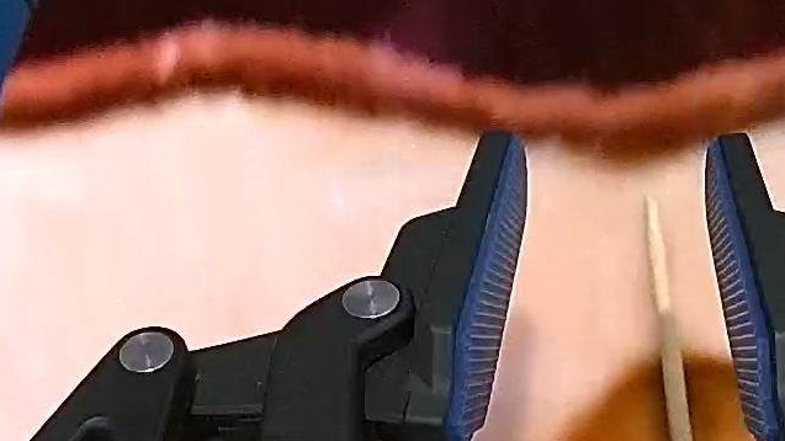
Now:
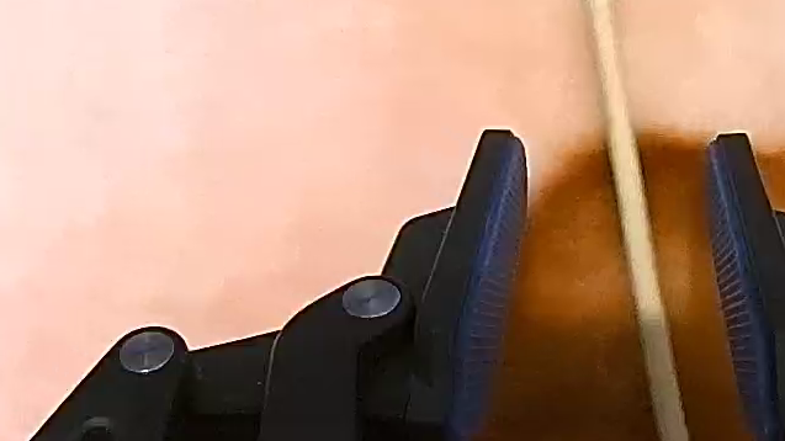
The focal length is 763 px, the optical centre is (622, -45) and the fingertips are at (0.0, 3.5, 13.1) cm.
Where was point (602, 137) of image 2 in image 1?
[656, 356]
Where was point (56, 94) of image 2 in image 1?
[194, 277]
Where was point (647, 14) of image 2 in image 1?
[693, 264]
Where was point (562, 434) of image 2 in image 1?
out of view
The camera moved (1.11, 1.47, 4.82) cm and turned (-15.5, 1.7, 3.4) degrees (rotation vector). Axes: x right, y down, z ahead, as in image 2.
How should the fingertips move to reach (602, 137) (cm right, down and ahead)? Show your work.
Match in image 1: (656, 356)
Lens distortion: too large to triangulate
Depth ≈ 14.4 cm
Right of the camera = (x - centre x) · depth / focal length = (602 - 622) · 14.4 / 763 = -0.4 cm
Down from the camera = (y - centre y) · depth / focal length = (137 - (-45)) · 14.4 / 763 = 3.4 cm
From the fingertips = (right, down, depth) - fingertips = (-0.4, 3.4, 14.4) - (0.0, 3.5, 13.1) = (-0.4, -0.1, 1.3) cm
If I closed now, would that point be between the fingertips? maybe
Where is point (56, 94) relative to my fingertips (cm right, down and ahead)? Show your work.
Match in image 1: (194, 277)
Lens distortion: too large to triangulate
Depth ≈ 13.5 cm
Right of the camera ≈ -12.8 cm
Down from the camera ≈ 3.1 cm
From the fingertips = (right, down, depth) - fingertips = (-12.8, 3.1, 13.5) - (0.0, 3.5, 13.1) = (-12.8, -0.4, 0.4) cm
If I closed now, would that point be between the fingertips? no
